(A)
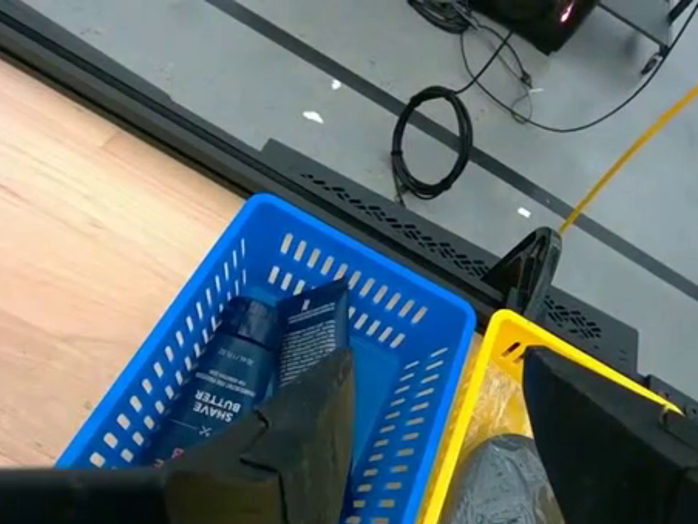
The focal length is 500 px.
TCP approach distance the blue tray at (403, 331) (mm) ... 129
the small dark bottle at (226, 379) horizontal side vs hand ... left
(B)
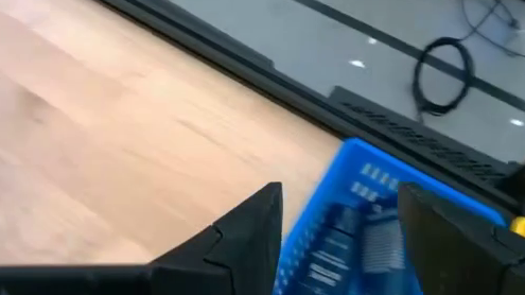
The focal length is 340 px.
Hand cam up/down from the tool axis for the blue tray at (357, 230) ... down
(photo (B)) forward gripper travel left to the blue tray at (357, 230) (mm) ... 105
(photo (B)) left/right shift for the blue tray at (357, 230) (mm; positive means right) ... 25
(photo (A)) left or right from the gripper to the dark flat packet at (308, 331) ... left
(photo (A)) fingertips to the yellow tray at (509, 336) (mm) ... 139
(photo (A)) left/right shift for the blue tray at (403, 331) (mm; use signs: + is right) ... -5
